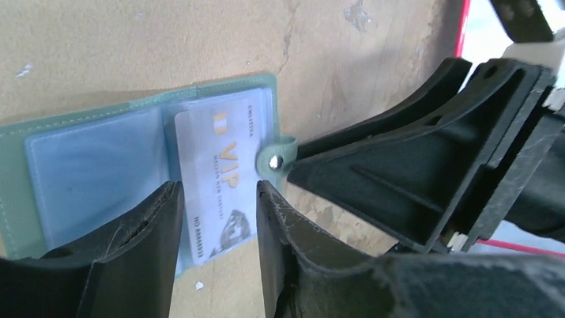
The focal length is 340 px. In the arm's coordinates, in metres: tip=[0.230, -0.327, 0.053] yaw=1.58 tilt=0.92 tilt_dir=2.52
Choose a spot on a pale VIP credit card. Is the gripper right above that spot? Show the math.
Pale VIP credit card: pixel (218, 138)
Where the gripper would land: (182, 173)
Offset right in the picture ≈ 0.021 m
Offset up in the picture ≈ 0.017 m
Picture right, in the arm's axes = (cos(yaw), sin(yaw)) = (cos(1.58), sin(1.58)) = (-0.009, 1.000)
Picture up, in the arm's axes = (-sin(yaw), cos(yaw)) = (-1.000, -0.009)
Move = offset right × picture right + offset up × picture up = 0.021 × (-0.009, 1.000) + 0.017 × (-1.000, -0.009) = (-0.017, 0.021) m
New position = tip + move = (0.230, -0.327) + (-0.017, 0.021) = (0.213, -0.306) m
Length of the move = √((-0.017)² + 0.021²) = 0.027 m
Lined up (within 0.02 m)? 0.027 ≥ 0.02, so no
